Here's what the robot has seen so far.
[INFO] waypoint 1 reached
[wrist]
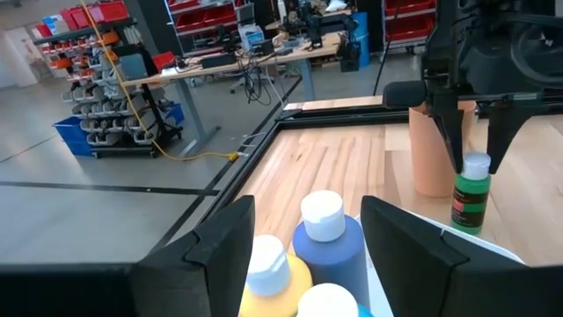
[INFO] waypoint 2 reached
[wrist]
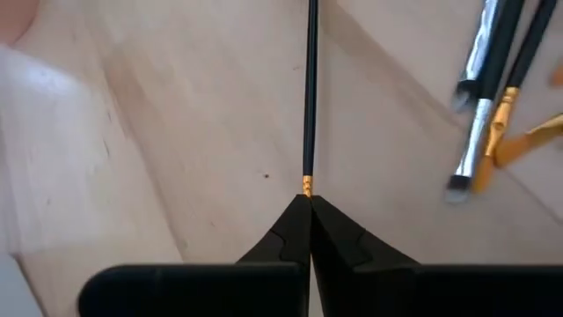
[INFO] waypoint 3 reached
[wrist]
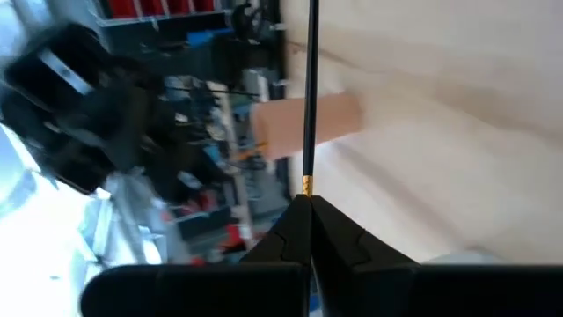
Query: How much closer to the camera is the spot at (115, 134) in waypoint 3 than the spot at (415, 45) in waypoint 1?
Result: 3.77 metres
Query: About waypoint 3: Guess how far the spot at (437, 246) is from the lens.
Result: 0.30 metres
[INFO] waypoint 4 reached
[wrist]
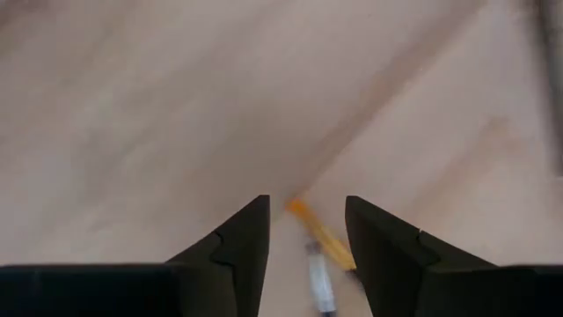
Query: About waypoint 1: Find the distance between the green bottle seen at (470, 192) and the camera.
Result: 0.31 metres
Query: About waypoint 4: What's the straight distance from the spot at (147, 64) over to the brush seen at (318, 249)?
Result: 0.11 metres
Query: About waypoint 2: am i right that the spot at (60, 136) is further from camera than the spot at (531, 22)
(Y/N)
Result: Y
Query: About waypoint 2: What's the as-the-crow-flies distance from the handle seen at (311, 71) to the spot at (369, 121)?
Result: 0.04 metres
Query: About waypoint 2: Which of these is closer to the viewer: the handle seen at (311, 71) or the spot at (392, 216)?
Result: the spot at (392, 216)
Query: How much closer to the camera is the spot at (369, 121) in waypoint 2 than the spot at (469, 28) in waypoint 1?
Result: 0.13 metres
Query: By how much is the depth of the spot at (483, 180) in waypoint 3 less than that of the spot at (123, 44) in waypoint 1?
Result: 2.21 metres
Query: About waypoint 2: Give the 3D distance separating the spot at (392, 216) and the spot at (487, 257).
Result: 0.03 metres
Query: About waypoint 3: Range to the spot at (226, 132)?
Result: 2.14 metres
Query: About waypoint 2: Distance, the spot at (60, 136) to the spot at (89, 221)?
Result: 0.08 metres
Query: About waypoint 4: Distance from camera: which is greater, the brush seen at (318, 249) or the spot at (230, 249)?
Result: the brush seen at (318, 249)
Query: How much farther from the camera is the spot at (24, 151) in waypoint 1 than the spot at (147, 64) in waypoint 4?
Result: 3.71 metres
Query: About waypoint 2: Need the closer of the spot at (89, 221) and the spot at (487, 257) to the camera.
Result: the spot at (487, 257)
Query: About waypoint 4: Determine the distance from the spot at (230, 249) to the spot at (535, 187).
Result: 0.18 metres
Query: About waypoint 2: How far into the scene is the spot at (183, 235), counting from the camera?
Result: 0.15 metres
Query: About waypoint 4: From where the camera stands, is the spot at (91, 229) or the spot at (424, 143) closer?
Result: the spot at (91, 229)
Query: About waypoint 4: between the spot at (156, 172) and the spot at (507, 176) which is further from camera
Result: the spot at (507, 176)
